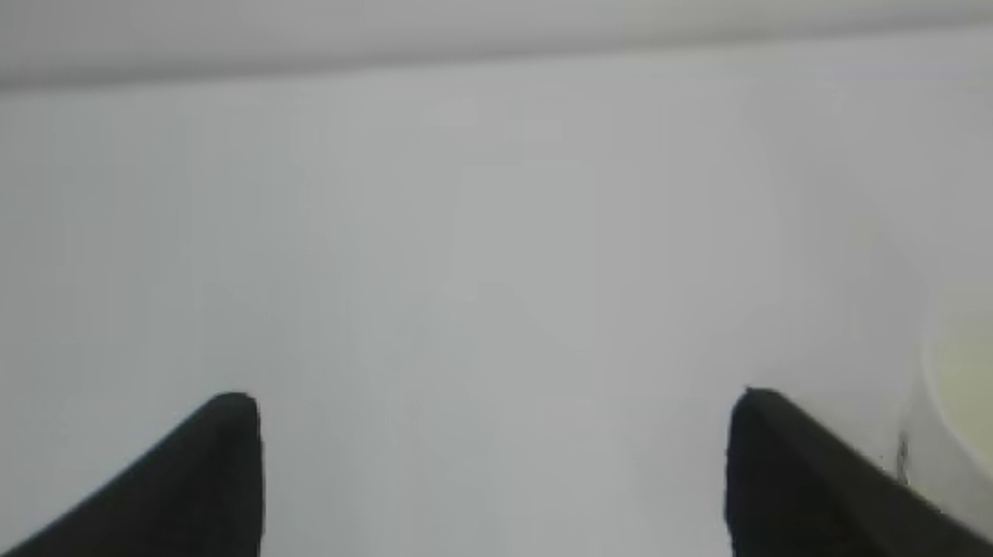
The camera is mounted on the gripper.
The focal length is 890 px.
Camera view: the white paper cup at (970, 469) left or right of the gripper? Right!
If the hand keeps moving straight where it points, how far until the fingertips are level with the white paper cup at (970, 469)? Approx. 16.0 cm.
